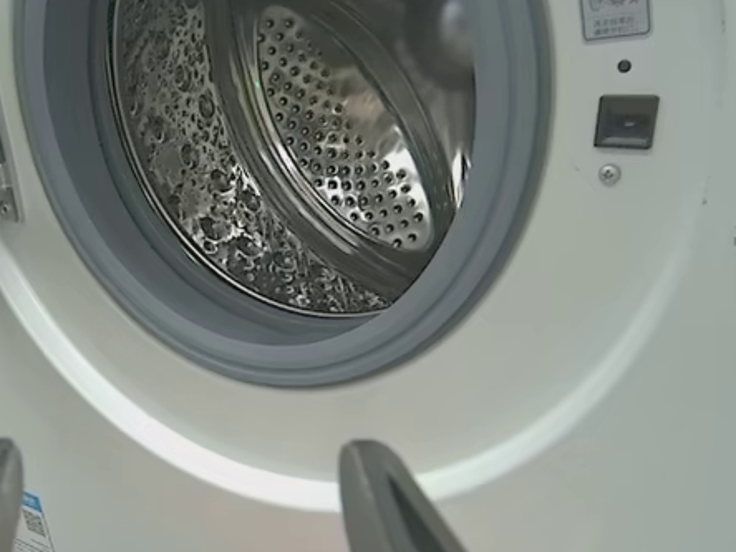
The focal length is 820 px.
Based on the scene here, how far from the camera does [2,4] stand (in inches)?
20.57

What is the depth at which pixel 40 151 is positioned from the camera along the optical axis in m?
0.549

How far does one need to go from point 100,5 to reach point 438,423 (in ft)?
1.118

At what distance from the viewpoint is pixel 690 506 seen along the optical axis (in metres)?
0.418

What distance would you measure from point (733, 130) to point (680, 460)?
0.146 meters

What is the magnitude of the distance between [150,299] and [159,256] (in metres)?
0.044

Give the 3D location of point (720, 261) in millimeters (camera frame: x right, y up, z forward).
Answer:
(138, 3, 383)

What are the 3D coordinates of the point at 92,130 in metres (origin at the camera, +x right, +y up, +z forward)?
(-0.190, 0.104, 0.566)

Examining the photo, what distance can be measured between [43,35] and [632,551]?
454 mm

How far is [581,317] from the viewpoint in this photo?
1.416 ft

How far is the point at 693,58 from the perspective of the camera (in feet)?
1.248

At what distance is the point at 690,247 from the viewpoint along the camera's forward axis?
0.387 m

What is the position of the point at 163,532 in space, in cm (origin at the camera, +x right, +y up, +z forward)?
(-15.1, -19.1, 58.3)

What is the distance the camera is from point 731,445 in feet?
1.321

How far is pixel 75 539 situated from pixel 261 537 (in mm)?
216

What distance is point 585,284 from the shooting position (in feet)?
1.398

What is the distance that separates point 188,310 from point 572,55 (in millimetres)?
267

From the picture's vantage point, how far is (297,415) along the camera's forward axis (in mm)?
518
